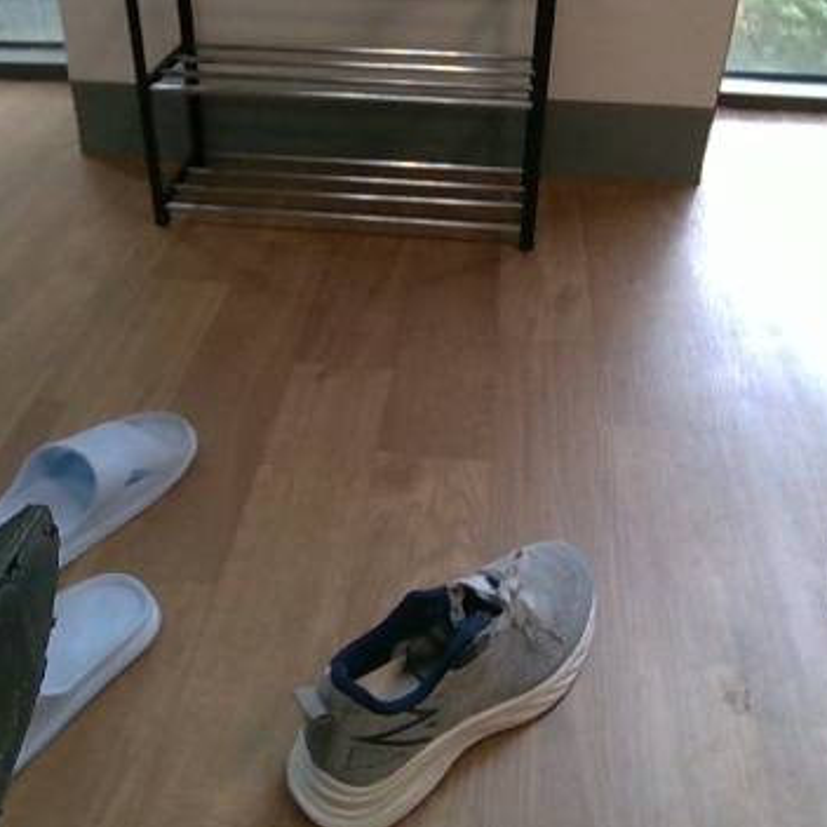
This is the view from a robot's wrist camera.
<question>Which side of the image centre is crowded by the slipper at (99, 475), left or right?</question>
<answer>Left</answer>
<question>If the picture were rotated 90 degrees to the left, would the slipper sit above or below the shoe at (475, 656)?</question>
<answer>Below</answer>
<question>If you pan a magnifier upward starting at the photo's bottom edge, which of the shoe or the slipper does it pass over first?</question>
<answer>The shoe</answer>
